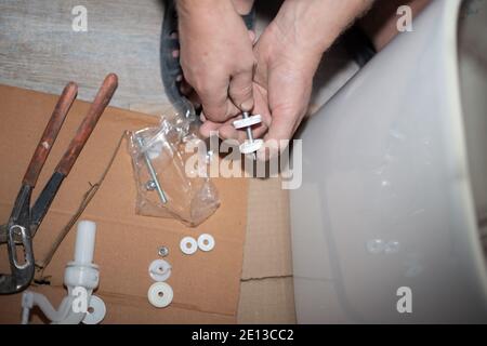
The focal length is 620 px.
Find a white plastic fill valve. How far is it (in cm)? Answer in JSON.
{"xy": [84, 242], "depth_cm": 85.0}
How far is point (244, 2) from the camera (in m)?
0.968
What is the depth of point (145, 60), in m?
1.008
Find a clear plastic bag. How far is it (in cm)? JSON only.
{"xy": [170, 173], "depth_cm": 94.7}
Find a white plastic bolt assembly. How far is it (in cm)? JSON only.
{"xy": [248, 127], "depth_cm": 83.0}
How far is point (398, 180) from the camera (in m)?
0.678
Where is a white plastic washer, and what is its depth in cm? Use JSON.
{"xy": [95, 311], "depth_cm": 85.0}
